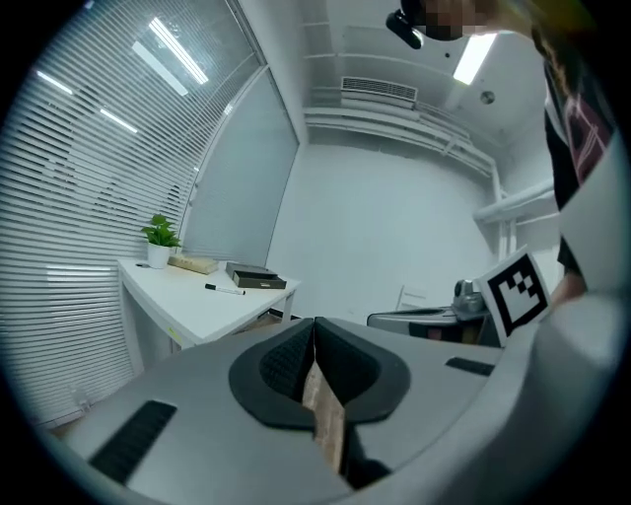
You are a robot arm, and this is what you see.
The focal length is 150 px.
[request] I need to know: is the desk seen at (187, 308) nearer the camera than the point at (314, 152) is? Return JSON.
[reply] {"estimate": true}
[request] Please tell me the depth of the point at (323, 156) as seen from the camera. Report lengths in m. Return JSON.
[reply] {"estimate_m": 1.910}
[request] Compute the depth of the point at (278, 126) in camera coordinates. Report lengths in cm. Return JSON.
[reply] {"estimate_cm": 122.6}
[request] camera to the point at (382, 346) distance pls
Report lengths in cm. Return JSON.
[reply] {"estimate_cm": 6.5}
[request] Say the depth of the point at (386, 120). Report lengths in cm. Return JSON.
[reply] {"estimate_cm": 138.2}
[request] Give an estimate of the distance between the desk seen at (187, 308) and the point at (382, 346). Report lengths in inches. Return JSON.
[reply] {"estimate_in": 16.5}
